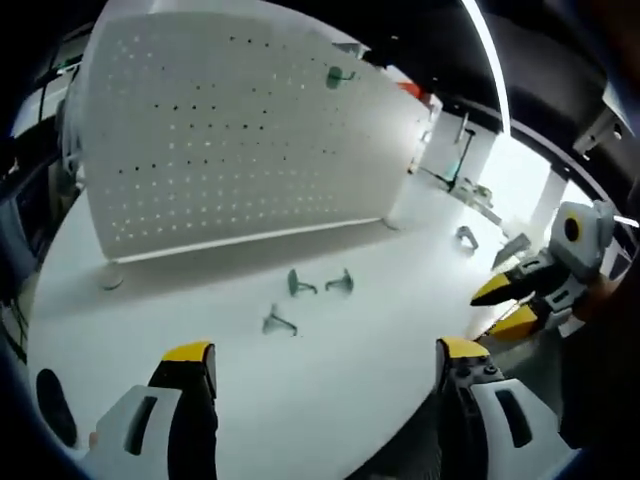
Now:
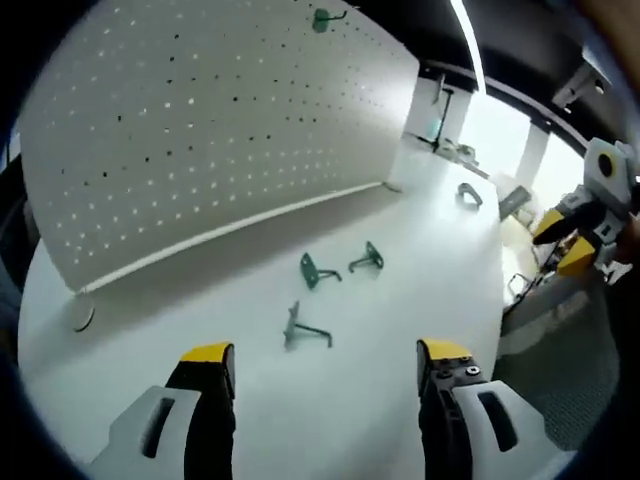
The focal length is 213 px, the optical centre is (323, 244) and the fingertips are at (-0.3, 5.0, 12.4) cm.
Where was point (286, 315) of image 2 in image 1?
[268, 308]
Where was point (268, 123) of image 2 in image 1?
[275, 162]
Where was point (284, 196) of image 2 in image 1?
[278, 222]
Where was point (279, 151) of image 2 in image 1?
[281, 184]
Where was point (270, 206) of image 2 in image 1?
[267, 229]
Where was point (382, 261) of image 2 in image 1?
[352, 285]
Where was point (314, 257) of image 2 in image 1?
[299, 273]
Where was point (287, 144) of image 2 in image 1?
[289, 179]
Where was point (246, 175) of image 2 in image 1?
[248, 202]
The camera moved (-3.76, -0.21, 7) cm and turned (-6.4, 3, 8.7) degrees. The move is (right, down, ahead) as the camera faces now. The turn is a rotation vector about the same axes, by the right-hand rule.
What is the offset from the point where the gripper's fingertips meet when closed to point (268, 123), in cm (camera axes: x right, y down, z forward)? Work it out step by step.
In image 1: (275, 162)
Lens distortion: too large to triangulate
Estimated depth ≈ 23.3 cm
Right of the camera ≈ -6.9 cm
Down from the camera ≈ -15.4 cm
From the fingertips = (right, down, depth) - fingertips = (-6.9, -15.4, 23.3) - (-0.3, 5.0, 12.4) = (-6.6, -20.4, 10.9) cm
Between the fingers? no
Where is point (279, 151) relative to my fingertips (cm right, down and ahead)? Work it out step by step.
In image 1: (281, 184)
Lens distortion: too large to triangulate
Estimated depth ≈ 27.3 cm
Right of the camera ≈ -6.1 cm
Down from the camera ≈ -13.0 cm
From the fingertips = (right, down, depth) - fingertips = (-6.1, -13.0, 27.3) - (-0.3, 5.0, 12.4) = (-5.8, -18.0, 14.9) cm
Between the fingers? no
